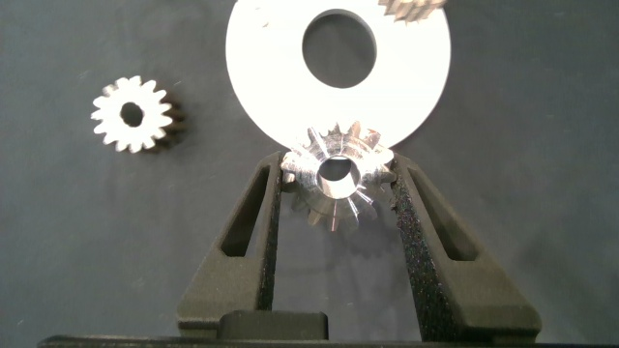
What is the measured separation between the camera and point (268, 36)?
193 mm

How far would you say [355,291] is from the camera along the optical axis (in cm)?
20.8

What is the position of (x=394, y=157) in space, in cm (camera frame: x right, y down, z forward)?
(3.1, -0.6, 11.5)

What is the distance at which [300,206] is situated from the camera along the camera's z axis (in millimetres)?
119

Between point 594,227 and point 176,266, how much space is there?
0.929 feet

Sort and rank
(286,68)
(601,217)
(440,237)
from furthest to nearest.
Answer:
(601,217) → (286,68) → (440,237)

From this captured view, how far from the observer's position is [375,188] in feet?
0.38

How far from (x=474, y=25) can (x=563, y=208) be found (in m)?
0.14

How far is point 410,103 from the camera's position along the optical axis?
199 millimetres

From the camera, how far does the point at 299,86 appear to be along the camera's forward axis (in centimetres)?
19.4

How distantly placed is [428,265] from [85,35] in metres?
0.23

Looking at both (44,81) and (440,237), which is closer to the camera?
(440,237)

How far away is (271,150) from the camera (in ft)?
0.66

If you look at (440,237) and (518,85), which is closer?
(440,237)

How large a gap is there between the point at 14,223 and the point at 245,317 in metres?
0.22

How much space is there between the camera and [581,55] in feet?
0.69

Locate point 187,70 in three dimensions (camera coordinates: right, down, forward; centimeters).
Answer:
(-7.8, -6.6, 19.9)

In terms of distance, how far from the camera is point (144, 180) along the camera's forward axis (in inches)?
7.86

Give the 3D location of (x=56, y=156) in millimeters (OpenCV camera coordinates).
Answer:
(-160, -11, 197)

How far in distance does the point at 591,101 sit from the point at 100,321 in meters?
0.36

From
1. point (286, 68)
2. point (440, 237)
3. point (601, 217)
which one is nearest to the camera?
point (440, 237)

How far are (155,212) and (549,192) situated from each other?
264mm
